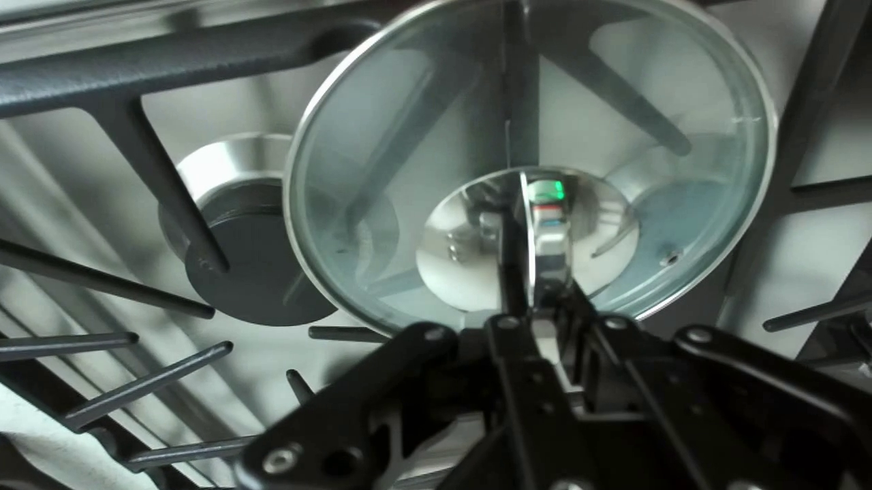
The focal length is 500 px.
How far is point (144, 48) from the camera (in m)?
0.155
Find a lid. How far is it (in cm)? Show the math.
Location: (607, 89)
Edge pixels: (285, 175), (773, 142)
Apparent size = sqrt((773 - 285)^2 + (175 - 142)^2) = 489 px
Actual size ≈ 16.3 cm
Depth = focal length * actual size / apparent size = 500 * 16.3 / 489 = 16.7 cm
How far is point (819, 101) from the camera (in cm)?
17.7
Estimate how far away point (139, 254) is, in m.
0.297
